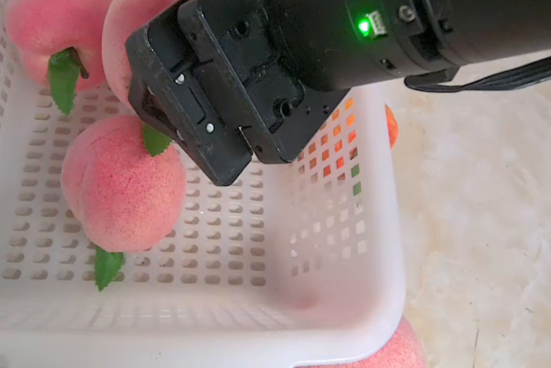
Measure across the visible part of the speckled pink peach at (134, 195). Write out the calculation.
Physical size ≈ 7.1 cm
Endpoints: (91, 125), (161, 239)
Size in the image = √((161 - 91)² + (239 - 125)²) = 134 px
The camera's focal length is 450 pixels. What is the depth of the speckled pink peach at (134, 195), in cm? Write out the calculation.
Distance from the camera = focal length × physical size / size in the image = 450 × 7.1 / 134 = 23.8 cm
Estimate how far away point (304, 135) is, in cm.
17.3
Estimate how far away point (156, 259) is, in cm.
30.1
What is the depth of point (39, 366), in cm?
17.8
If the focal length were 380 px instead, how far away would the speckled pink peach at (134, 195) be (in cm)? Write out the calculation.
Distance from the camera = focal length × physical size / size in the image = 380 × 7.1 / 134 = 20.1 cm
